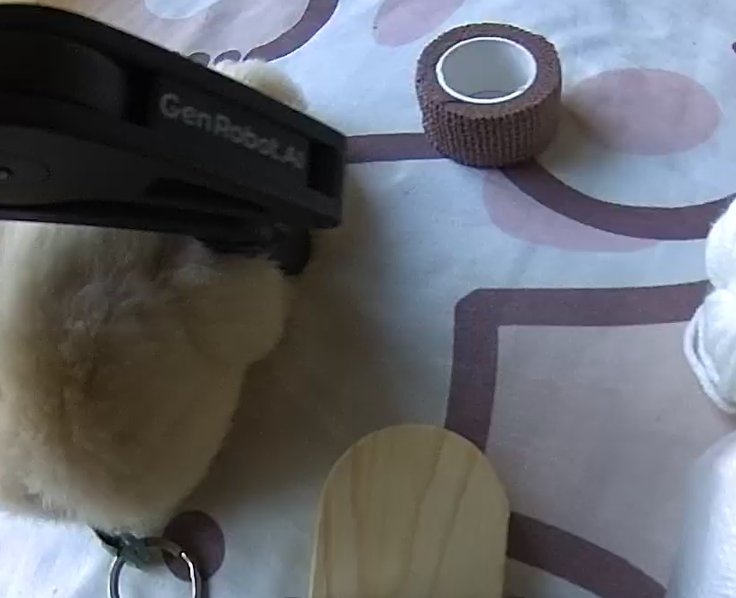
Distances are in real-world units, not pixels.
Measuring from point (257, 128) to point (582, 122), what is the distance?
0.129 metres

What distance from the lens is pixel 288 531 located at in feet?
0.610

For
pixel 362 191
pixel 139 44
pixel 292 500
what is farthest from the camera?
pixel 362 191

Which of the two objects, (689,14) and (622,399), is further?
(689,14)

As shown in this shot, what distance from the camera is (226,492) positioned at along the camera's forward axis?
19.5 cm

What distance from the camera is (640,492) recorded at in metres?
0.169

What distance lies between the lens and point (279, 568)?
18.2 centimetres

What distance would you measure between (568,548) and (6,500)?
16.0 centimetres

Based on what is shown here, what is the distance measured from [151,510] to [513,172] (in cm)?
15.4

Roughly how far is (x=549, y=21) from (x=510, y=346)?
14.1cm

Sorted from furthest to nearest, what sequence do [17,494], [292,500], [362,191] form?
[362,191] → [292,500] → [17,494]

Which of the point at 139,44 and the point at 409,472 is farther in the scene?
the point at 409,472

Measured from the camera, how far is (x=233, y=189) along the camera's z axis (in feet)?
0.448

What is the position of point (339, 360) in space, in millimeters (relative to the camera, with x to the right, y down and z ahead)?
(-9, 19, 205)

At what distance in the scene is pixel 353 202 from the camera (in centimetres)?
22.7

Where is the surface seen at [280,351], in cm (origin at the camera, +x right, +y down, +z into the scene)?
(-2.7, 1.6, 21.0)

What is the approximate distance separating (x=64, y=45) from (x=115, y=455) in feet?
0.356

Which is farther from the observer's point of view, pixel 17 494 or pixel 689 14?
pixel 689 14

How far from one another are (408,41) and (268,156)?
13.9cm

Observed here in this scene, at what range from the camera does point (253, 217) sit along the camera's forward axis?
0.156m

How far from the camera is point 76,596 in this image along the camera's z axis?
0.191m

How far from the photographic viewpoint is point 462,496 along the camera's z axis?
13.3 cm

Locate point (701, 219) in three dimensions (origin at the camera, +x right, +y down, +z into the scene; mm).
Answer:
(106, -30, 198)
